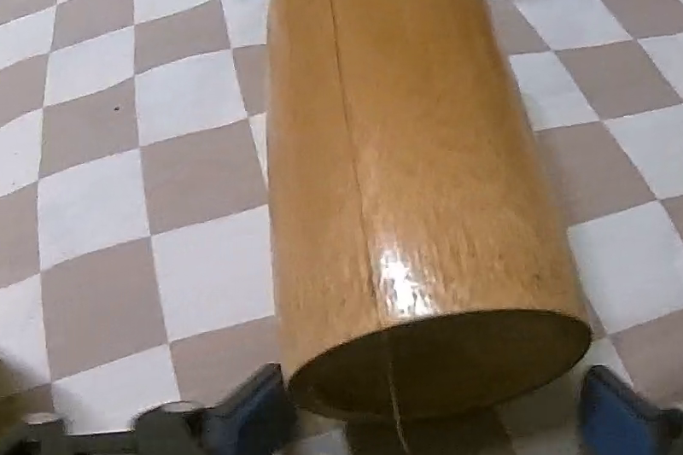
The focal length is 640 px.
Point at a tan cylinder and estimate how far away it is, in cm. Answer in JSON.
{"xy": [421, 259], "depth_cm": 11.4}
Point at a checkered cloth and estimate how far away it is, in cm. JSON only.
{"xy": [46, 112], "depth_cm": 20.9}
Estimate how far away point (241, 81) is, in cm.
21.9
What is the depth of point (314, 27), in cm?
15.1
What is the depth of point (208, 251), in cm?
18.2
